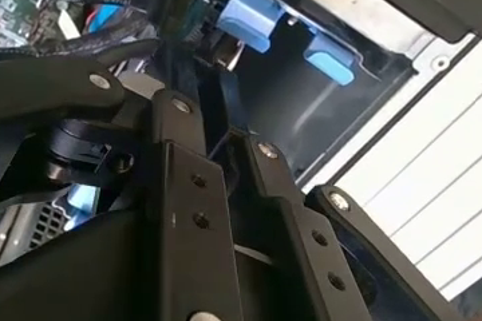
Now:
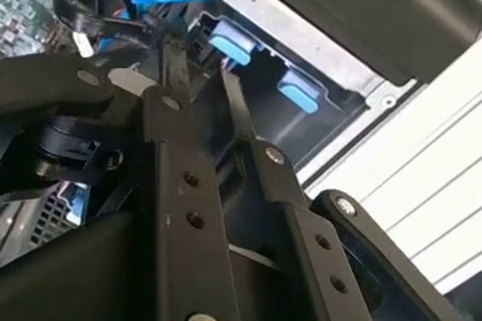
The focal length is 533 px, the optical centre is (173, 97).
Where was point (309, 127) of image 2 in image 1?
[339, 105]
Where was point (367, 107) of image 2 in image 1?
[414, 72]
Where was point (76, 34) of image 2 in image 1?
[61, 16]
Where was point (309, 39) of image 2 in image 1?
out of view
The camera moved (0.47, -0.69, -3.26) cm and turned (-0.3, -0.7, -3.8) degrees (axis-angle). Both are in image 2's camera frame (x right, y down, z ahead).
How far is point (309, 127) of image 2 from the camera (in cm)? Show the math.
In image 1: (339, 105)
Lens distortion: small
Corrected for the turn = (339, 105) rotated by (0.3, 0.7, 3.8) degrees = (345, 113)
Disparity in x = 345 - 309 = 36 px
Pixels from centre = 345 - 173 = 172 px
Depth = (focal length * move right - pixels from centre * move ahead) / disparity = (533 * 0.47 - 172 * (-3.26)) / 36 = (250.51 - (-560.72)) / 36 = 811.23 / 36 = 22.5 cm
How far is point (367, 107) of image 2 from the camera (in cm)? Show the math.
In image 1: (414, 72)
Lens distortion: small
Corrected for the turn = (414, 72) rotated by (0.3, 0.7, 3.8) degrees = (423, 85)
Disparity in x = 423 - 367 = 56 px
Pixels from centre = 423 - 173 = 250 px
Depth = (focal length * move right - pixels from centre * move ahead) / disparity = (533 * 0.47 - 250 * (-3.26)) / 56 = (250.51 - (-815)) / 56 = 1065.51 / 56 = 19.0 cm
